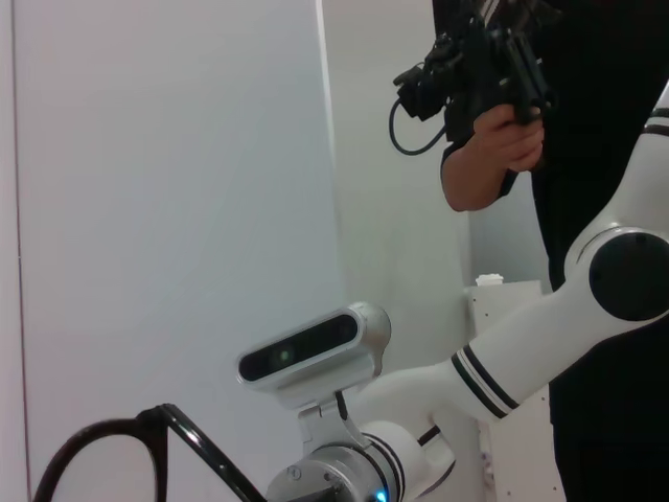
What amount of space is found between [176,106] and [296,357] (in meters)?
0.51

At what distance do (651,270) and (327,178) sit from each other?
43.0 centimetres

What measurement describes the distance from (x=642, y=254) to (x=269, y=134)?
0.49 metres

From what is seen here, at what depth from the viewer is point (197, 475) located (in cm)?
75.8

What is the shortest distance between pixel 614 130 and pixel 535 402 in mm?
1215

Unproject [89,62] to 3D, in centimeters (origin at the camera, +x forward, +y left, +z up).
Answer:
(83.6, 31.0, 25.0)

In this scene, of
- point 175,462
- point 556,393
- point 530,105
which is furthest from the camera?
point 556,393

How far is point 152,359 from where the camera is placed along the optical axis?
78.1 cm

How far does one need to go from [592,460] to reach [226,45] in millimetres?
773

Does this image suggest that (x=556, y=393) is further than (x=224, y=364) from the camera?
Yes

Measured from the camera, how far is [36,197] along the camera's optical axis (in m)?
0.82

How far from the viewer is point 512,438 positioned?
1.87 m

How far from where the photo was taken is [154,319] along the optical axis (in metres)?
0.79

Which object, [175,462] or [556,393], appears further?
[556,393]

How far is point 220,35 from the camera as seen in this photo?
0.82 metres

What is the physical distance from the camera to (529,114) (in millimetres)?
637

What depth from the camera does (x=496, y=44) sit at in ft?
2.07

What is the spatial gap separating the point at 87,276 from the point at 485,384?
1.743ft

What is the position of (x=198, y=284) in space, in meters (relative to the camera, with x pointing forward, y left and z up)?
(0.788, 0.160, -0.038)

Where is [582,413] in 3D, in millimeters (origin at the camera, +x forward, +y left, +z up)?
(941, -373, -234)

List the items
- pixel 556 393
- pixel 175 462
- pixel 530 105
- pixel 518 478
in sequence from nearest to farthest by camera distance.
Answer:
pixel 530 105, pixel 175 462, pixel 556 393, pixel 518 478

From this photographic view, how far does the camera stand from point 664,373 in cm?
83.8

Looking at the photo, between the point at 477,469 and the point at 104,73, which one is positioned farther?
the point at 477,469
